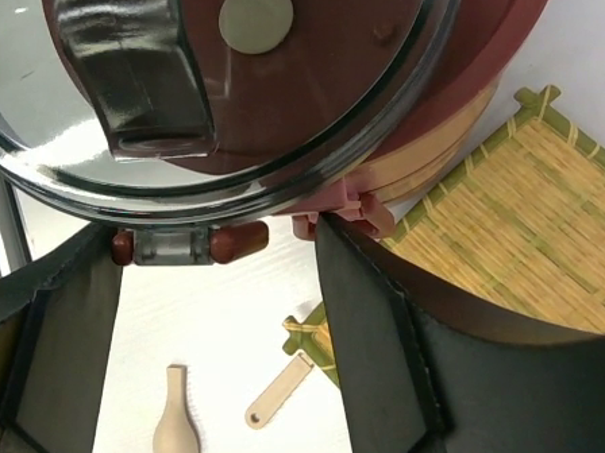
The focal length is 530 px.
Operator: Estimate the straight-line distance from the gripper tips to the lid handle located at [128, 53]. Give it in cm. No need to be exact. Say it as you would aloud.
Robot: seven centimetres
